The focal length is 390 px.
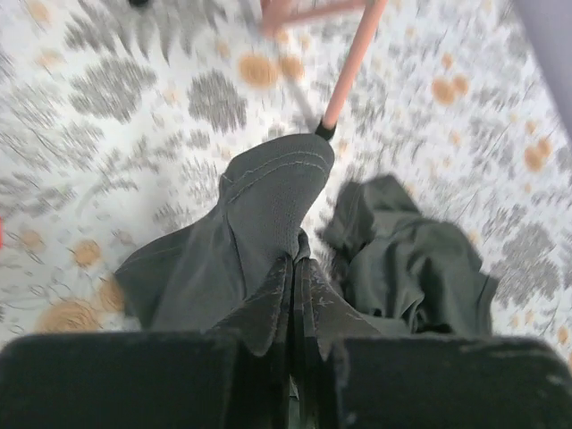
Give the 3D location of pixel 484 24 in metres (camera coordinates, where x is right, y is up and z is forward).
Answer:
(0.310, 0.296, 0.582)

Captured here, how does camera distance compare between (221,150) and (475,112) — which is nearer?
(221,150)

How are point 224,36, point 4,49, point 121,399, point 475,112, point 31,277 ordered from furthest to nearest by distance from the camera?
point 475,112 → point 224,36 → point 4,49 → point 31,277 → point 121,399

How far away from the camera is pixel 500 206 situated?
1.640 feet

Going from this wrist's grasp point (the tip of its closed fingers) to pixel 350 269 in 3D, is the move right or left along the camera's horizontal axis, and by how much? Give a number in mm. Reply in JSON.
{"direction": "right", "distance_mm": 55}

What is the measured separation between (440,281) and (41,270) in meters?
0.350

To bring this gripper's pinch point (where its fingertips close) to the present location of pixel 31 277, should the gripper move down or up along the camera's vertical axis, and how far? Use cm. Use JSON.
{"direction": "down", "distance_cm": 2.6}

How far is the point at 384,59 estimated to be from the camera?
1.568 ft

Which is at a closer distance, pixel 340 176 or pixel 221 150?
pixel 221 150

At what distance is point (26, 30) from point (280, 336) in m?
0.371

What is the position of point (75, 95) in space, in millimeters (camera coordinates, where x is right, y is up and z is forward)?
(-175, 99, 327)

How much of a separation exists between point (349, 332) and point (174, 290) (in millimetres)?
225

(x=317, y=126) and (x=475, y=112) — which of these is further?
(x=475, y=112)

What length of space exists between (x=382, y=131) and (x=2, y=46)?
1.203ft

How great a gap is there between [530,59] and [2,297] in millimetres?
756

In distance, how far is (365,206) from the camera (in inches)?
15.12

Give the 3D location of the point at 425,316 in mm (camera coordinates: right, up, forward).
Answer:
(141, -103, 379)

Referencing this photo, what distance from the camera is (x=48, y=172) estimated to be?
1.005ft

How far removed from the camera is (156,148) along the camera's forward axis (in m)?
0.343

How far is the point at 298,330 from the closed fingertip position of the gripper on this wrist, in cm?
6.8

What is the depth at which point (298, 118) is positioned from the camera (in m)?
0.407

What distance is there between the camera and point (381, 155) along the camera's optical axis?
0.439 metres

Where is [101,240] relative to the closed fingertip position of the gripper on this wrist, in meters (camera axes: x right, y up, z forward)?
(-0.150, 0.000, 0.160)

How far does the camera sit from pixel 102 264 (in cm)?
30.5

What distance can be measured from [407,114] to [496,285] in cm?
23.1

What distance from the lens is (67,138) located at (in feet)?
1.040

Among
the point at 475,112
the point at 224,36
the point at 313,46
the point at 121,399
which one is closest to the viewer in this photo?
the point at 121,399
